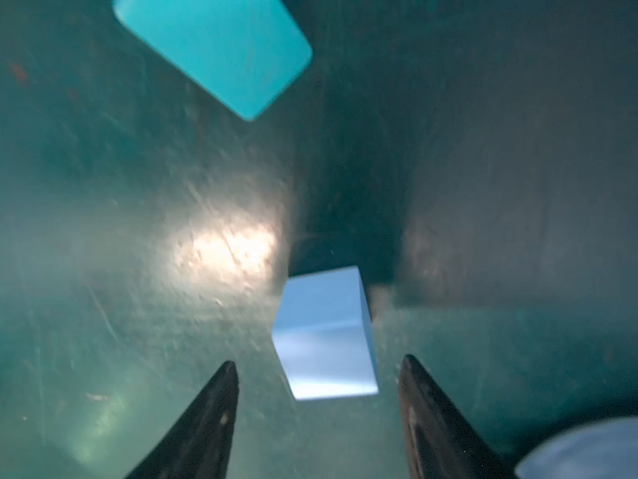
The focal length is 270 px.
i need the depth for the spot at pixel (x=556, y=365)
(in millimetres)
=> 120 mm
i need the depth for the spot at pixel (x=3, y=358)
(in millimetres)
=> 157 mm
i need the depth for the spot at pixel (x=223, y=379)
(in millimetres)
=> 90 mm
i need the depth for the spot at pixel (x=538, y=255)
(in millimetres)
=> 100 mm
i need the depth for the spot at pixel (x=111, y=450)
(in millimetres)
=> 186 mm
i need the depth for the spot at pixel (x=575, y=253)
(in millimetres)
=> 98 mm
